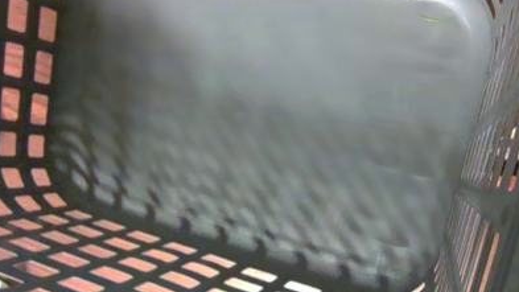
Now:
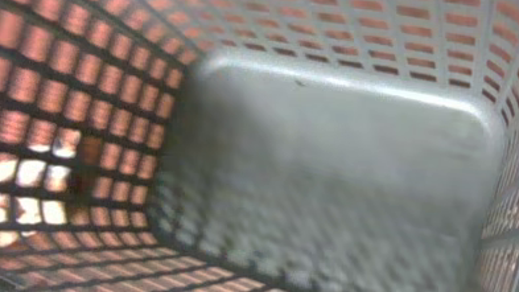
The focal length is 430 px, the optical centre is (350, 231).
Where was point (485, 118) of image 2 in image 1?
[463, 8]
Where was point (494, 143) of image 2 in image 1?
[477, 43]
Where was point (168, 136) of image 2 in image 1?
[60, 66]
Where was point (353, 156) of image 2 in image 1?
[295, 77]
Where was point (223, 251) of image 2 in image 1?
[150, 210]
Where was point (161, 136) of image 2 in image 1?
[50, 67]
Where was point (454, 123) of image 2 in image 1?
[425, 21]
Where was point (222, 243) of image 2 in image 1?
[147, 200]
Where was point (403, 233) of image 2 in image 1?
[364, 174]
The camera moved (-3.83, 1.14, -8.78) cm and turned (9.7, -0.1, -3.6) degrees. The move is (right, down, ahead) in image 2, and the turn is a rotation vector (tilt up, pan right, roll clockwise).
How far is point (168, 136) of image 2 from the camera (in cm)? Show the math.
In image 1: (60, 66)
Lens distortion: small
Without the rotation = (60, 66) rotated by (-9.7, 0.1, 3.6) degrees = (84, 129)
Parallax in x = 84 − 168 = -84 px
Pixels from centre = 84 − 350 = -266 px
Depth = (focal length × move right − pixels from centre × move ahead) ÷ parallax = (430 × (-3.83) − (-266) × (-8.78)) ÷ (-84) = (-1646.9 − 2335.48) ÷ (-84) = -3982.38 ÷ (-84) = 47.4 cm
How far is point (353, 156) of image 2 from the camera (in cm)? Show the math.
In image 1: (295, 77)
Lens distortion: small
Without the rotation = (295, 77) rotated by (-9.7, 0.1, 3.6) degrees = (305, 152)
Parallax in x = 305 − 353 = -48 px
Pixels from centre = 305 − 350 = -45 px
Depth = (focal length × move right − pixels from centre × move ahead) ÷ parallax = (430 × (-3.83) − (-45) × (-8.78)) ÷ (-48) = (-1646.9 − 395.1) ÷ (-48) = -2042 ÷ (-48) = 42.5 cm
